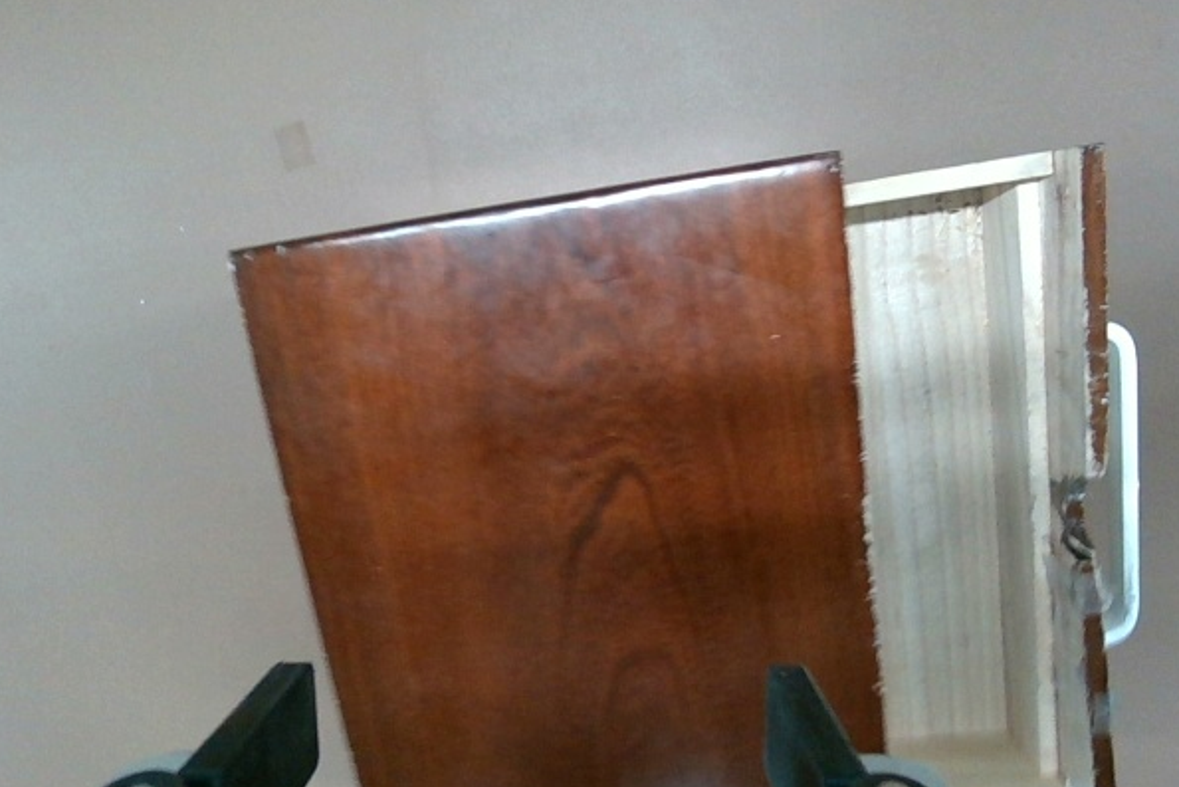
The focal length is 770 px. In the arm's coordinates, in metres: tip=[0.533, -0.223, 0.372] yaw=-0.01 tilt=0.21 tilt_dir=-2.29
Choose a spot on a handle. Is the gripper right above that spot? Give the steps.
Handle: at (1128, 462)
Going straight down, the gripper lands at: (607, 454)
Error right in the image ≈ 0.234 m
Error up in the image ≈ -0.013 m
Image right, in the arm's axes = (cos(yaw), sin(yaw)) = (cos(-0.01), sin(-0.01)) = (1.000, -0.010)
Image up, in the arm's axes = (-sin(yaw), cos(yaw)) = (0.010, 1.000)
Move = error right × image right + error up × image up = 0.234 × (1.000, -0.010) + (-0.013) × (0.010, 1.000) = (0.234, -0.015) m
Goal = tip + move = (0.533, -0.223) + (0.234, -0.015) = (0.767, -0.238) m
Length of the move = √(0.234² + (-0.015)²) = 0.234 m
Lined up (within 0.02 m)? 0.234 ≥ 0.02, so no
